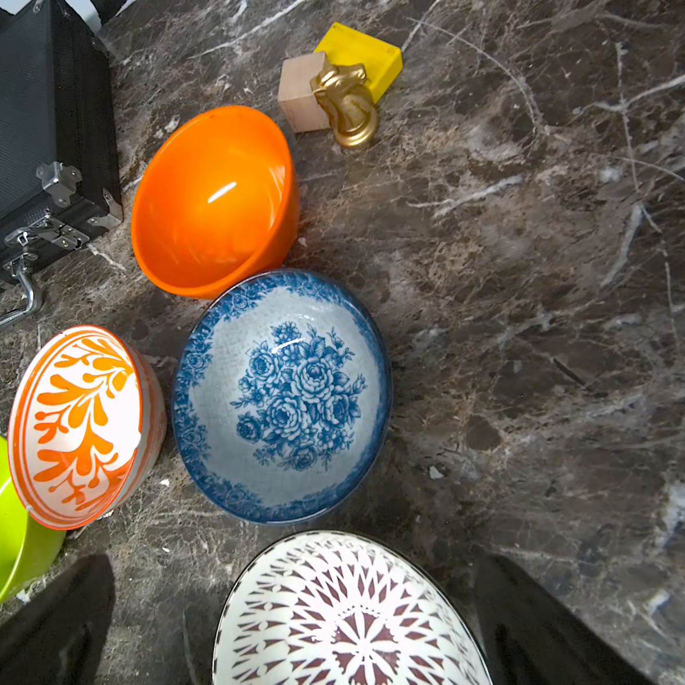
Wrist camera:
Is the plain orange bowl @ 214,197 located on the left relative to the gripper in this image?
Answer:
Yes.
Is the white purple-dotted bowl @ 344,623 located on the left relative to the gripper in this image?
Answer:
No.
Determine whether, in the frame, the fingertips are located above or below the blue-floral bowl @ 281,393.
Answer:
The fingertips appear below the blue-floral bowl @ 281,393 in the frame.
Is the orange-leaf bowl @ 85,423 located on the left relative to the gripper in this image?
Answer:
Yes.
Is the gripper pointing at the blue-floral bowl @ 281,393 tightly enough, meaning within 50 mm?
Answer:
Yes.
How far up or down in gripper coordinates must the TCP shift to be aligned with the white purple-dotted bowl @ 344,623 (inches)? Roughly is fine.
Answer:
Move the gripper 4 in down.
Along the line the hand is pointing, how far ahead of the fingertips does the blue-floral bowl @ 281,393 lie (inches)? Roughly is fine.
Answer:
That'd be 5 in.
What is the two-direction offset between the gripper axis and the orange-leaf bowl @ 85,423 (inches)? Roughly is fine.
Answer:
Move the gripper 6 in left and 3 in down.
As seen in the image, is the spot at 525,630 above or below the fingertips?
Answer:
The spot at 525,630 appears below the fingertips in the image.
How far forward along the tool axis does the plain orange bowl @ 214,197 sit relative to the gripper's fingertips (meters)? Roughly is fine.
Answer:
Close to 0.22 m.
